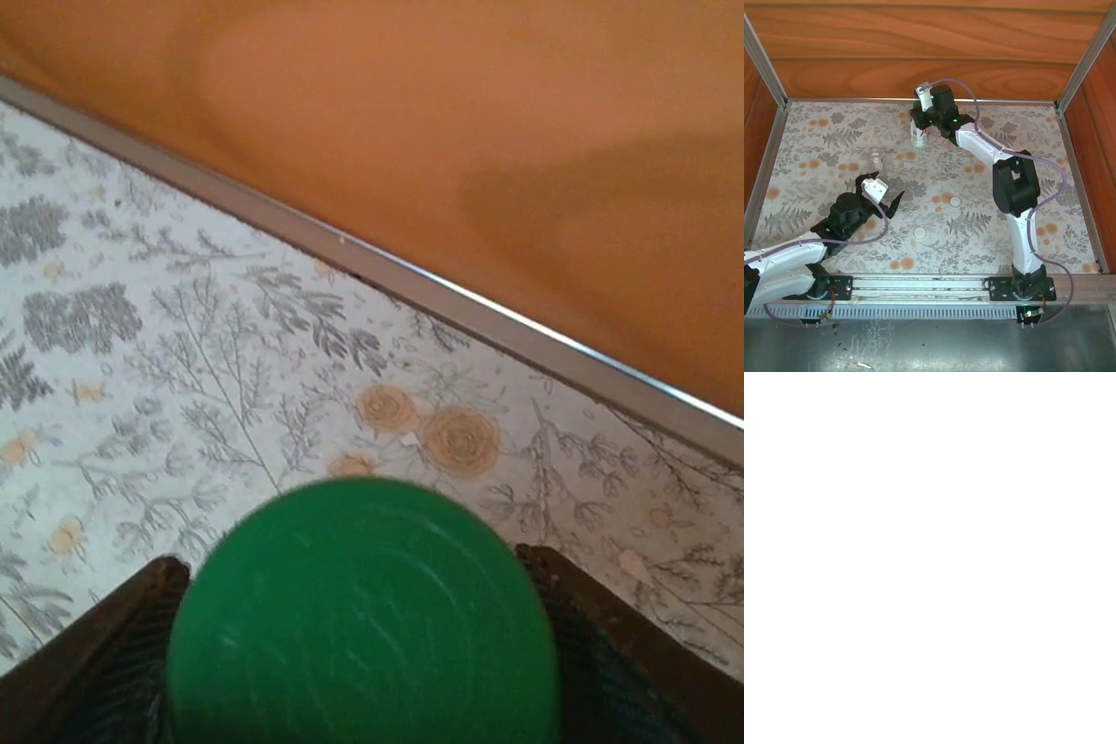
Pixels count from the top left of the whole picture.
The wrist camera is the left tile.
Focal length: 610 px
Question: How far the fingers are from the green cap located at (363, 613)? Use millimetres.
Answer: 33 mm in a straight line.

